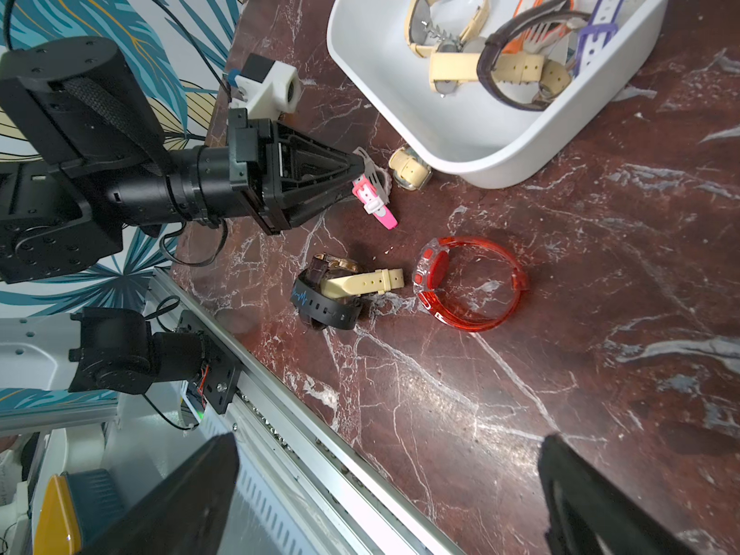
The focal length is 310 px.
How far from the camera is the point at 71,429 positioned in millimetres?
666

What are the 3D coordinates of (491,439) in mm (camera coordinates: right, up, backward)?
(85, -104, -214)

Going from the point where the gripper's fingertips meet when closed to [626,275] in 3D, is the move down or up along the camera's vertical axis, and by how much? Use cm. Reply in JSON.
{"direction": "up", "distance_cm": 5.0}

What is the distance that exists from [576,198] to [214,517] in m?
0.238

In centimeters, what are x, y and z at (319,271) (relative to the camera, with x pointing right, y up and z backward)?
(-4.4, 0.5, -27.3)

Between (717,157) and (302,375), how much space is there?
1.171ft

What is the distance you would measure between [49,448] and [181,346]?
0.593 m

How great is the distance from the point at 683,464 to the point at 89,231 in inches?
15.48

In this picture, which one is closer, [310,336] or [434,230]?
[434,230]

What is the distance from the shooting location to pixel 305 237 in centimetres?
37.4

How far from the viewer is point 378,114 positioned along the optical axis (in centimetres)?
32.5

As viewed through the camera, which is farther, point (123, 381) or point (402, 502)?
point (123, 381)

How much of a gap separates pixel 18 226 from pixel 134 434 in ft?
1.743

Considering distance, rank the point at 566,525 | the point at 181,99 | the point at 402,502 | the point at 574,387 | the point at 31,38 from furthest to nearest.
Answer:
the point at 181,99, the point at 31,38, the point at 402,502, the point at 574,387, the point at 566,525

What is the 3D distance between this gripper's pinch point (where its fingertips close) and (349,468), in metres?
0.223

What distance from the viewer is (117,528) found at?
6.5 cm

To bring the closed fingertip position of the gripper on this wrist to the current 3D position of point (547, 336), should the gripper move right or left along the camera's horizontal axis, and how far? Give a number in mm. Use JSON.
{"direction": "right", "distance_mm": 112}

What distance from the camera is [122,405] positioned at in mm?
665

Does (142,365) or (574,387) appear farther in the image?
(142,365)

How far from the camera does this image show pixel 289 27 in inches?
18.41

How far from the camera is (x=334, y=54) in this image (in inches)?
10.83

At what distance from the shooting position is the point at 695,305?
0.159 meters

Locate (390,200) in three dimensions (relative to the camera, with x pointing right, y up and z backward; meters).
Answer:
(0.020, 0.069, -0.299)

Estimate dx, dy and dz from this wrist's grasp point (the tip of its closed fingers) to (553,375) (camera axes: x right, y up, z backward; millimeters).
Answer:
(113, -9, -100)

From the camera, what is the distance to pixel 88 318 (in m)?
0.359

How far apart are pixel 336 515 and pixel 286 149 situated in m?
0.305

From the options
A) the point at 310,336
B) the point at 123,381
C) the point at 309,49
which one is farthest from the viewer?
the point at 309,49
